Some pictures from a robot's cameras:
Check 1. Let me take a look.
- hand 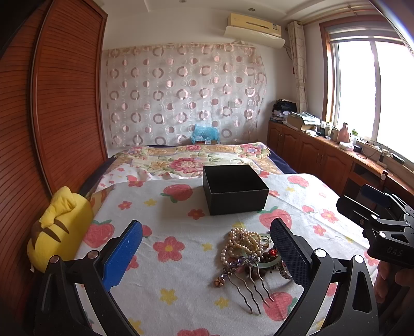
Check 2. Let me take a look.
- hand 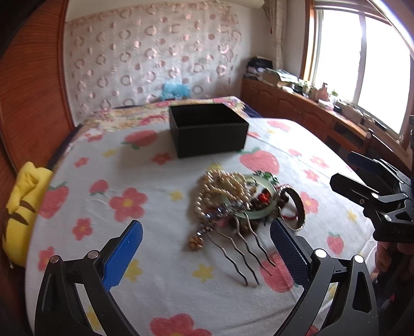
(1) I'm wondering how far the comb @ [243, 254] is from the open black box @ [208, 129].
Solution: About 0.6ft.
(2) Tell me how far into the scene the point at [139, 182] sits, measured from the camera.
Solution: About 0.7ft.
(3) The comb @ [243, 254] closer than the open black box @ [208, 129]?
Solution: Yes.
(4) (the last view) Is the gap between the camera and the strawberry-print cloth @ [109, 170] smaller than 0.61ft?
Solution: No.
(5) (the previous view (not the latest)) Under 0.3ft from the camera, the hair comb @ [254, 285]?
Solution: No.
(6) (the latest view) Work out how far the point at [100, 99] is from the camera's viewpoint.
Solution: About 5.1ft.
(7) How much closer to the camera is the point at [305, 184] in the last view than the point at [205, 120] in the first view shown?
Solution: 6.2ft.
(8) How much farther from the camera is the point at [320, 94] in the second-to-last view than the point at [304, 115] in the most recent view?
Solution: 0.9ft.
